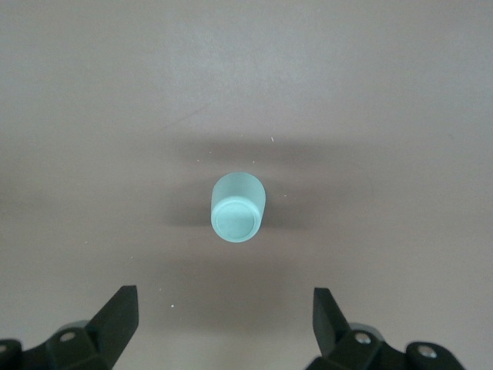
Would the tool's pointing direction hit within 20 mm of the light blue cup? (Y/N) N
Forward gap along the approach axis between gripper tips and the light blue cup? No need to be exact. 185 mm
